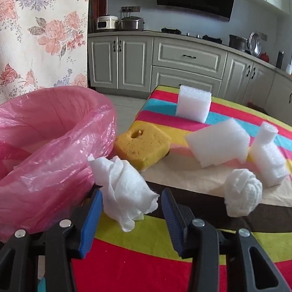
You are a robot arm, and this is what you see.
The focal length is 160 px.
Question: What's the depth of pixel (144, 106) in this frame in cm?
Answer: Roughly 35.1cm.

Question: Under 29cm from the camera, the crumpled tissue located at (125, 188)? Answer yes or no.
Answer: Yes.

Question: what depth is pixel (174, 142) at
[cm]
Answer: Pixel (174, 142) sits about 25.8cm away.

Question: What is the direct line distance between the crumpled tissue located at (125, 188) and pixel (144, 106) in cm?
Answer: Roughly 26.1cm.

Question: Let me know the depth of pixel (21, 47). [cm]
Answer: Approximately 20.9cm.

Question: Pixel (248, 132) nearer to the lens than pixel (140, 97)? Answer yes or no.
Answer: Yes.

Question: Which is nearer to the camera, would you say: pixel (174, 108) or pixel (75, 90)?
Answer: Pixel (75, 90) is nearer the lens.

